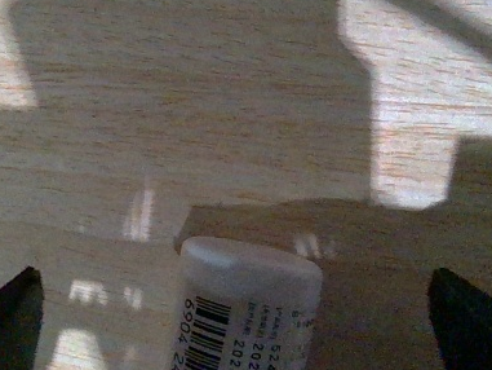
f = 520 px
How far sideways, vertically and forward or back is the medicine bottle seen at (236, 362) from the tool tip? I need it in meters.
Answer: 0.000 meters to the right; 0.005 meters down; 0.013 meters back
